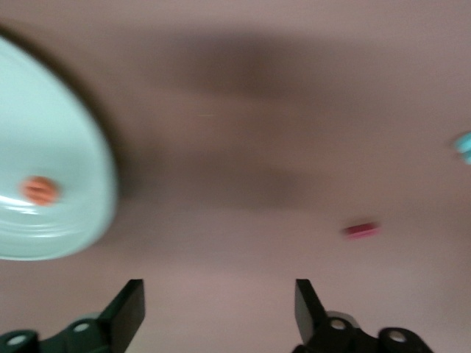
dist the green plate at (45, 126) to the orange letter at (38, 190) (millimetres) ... 61
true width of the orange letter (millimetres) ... 31
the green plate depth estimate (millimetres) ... 205
